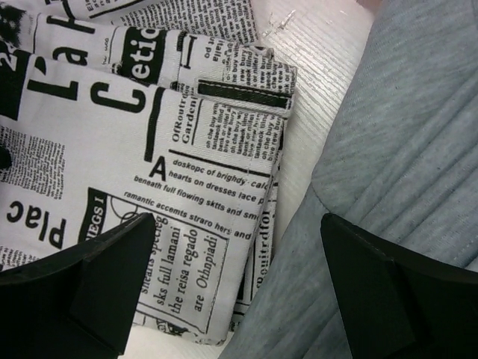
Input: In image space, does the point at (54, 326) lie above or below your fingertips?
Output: Below.
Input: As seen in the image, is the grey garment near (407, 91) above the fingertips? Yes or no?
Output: Yes.
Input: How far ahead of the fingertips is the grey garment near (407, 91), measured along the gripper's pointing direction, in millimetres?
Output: Around 41 millimetres.
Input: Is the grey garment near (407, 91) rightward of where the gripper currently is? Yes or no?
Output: Yes.
